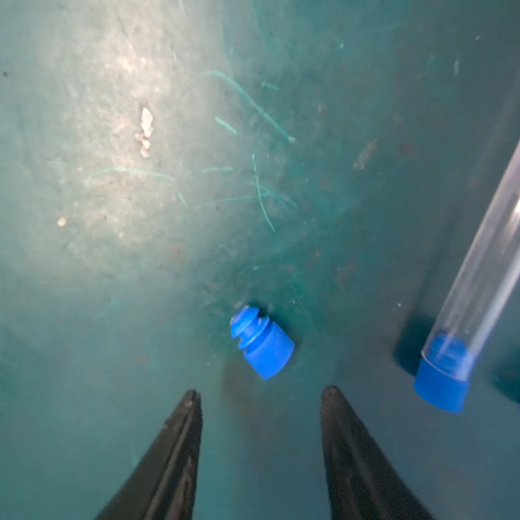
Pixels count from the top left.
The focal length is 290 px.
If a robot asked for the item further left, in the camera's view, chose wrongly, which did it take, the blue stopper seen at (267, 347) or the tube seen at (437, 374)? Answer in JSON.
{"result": "the tube"}
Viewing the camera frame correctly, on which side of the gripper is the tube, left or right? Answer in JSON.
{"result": "right"}
